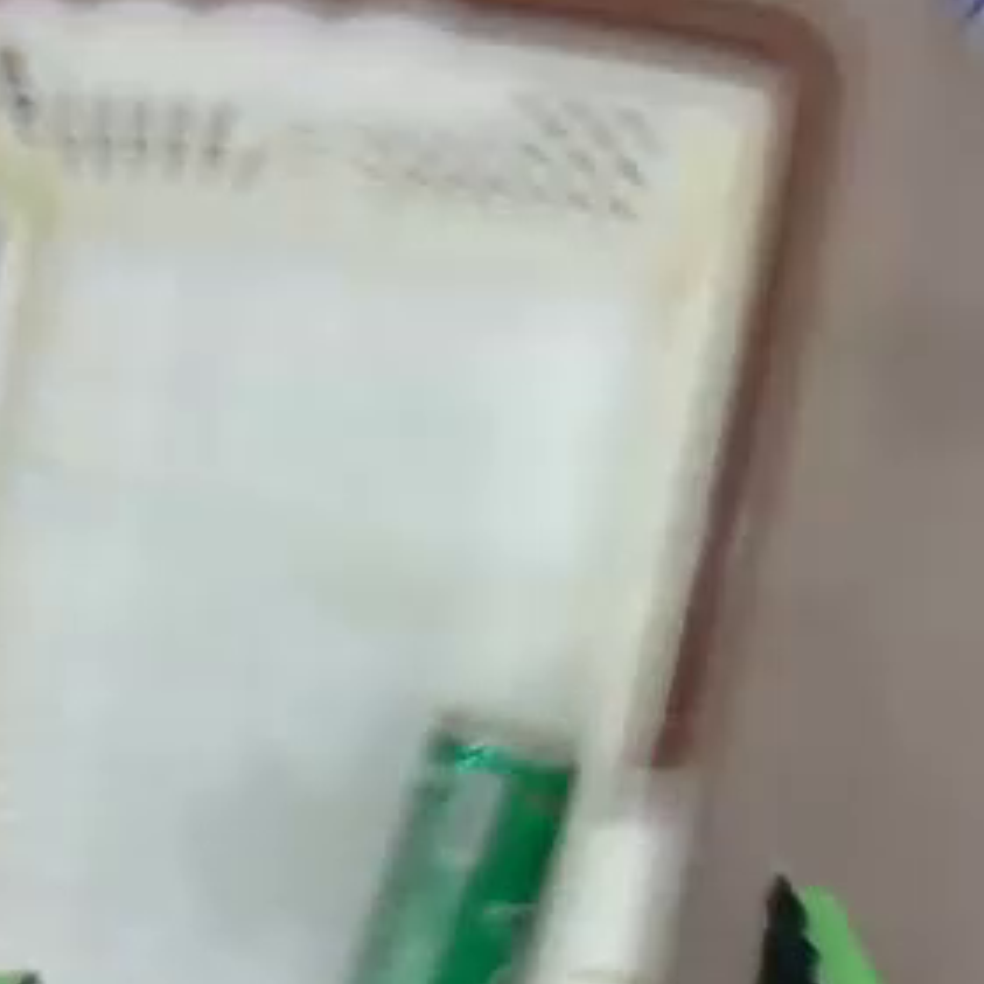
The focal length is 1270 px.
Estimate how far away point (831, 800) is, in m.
0.419
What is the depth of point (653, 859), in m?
0.241
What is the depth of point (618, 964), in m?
0.243
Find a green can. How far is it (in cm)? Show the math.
Location: (449, 915)
Opposite edges: (375, 900), (531, 952)
Apparent size = sqrt((531 - 375)**2 + (952 - 900)**2) = 164 px
Physical size ~ 5.6 cm
Distance from the camera = focal length * physical size / apparent size = 1270 * 5.6 / 164 = 43.4 cm
